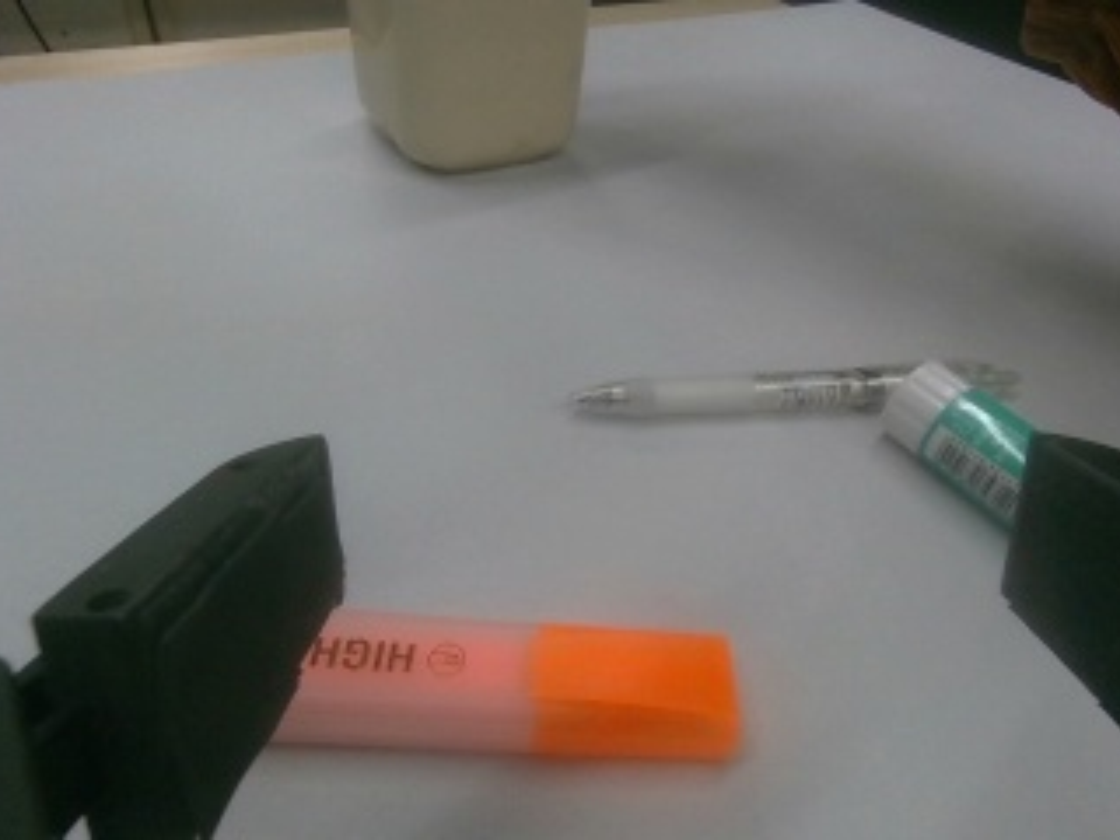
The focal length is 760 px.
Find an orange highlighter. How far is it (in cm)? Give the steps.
Location: (425, 684)
Edge pixels: (506, 750), (513, 624)
Apparent size = √((513 − 506)² + (750 − 624)²) = 126 px
Physical size ≈ 2.3 cm
Distance = focal length × physical size / apparent size = 760 × 2.3 / 126 = 13.9 cm
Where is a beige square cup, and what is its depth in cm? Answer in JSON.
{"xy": [467, 61], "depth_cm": 28.9}
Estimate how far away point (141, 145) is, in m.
0.31
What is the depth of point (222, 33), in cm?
134.2
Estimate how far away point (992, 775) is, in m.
0.16
